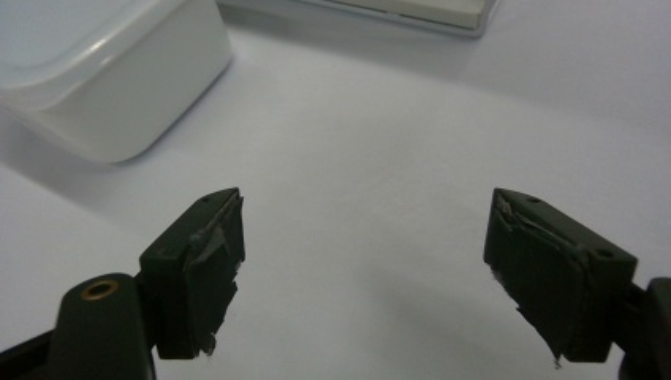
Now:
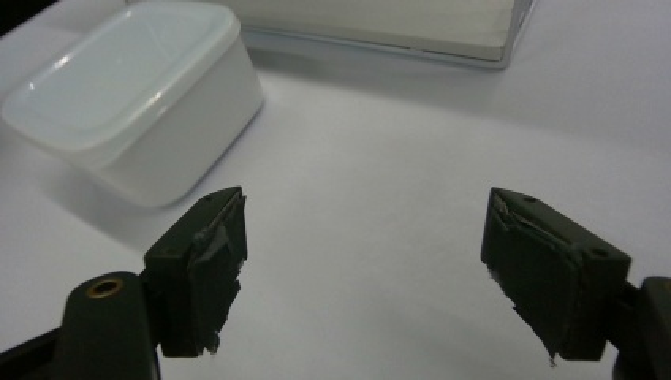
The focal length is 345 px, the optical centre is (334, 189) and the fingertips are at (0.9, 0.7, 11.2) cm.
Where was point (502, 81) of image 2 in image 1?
[477, 50]
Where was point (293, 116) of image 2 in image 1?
[264, 76]
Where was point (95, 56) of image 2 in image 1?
out of view
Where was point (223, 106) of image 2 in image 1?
[187, 58]
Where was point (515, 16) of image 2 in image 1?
out of view
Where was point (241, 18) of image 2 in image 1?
out of view
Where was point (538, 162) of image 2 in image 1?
[509, 130]
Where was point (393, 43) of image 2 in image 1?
[369, 5]
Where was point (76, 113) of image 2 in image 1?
[9, 47]
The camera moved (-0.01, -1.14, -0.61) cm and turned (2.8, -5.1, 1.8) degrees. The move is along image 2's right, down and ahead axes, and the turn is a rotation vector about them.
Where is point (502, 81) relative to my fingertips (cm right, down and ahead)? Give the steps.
In image 1: (477, 50)
Lens distortion: small
Corrected for the turn = (477, 50) rotated by (-2.8, 5.1, -1.8) degrees = (507, 59)
Parallax in y = 59 − 81 = -22 px
Pixels from centre = 59 − 189 = -130 px
Depth = (focal length × move down − pixels from centre × move ahead) / parallax = (345 × (-1.14) − (-130) × (-0.61)) / (-22) = (-393.3 − 79.3) / (-22) = -472.6 / (-22) = 21.5 cm
Right of the camera = (x − centre x) × depth / focal length = (502 − 334) × 21.5 / 345 = 10.5 cm
Down from the camera = (y − centre y) × depth / focal length = (81 − 189) × 21.5 / 345 = -6.7 cm
Offset = (right, down, depth) − fingertips = (10.5, -6.7, 21.5) − (0.9, 0.7, 11.2) = (9.6, -7.4, 10.3) cm
Would closing now pinch that exact spot? no
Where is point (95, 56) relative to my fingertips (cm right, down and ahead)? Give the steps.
In image 1: out of view, so can't triangulate
Depth ≈ 20.8 cm
Right of the camera ≈ -14.6 cm
Down from the camera ≈ -8.1 cm
Offset = (right, down, depth) − fingertips = (-14.6, -8.1, 20.8) − (0.9, 0.7, 11.2) = (-15.5, -8.8, 9.6) cm
Would closing now pinch that exact spot? no
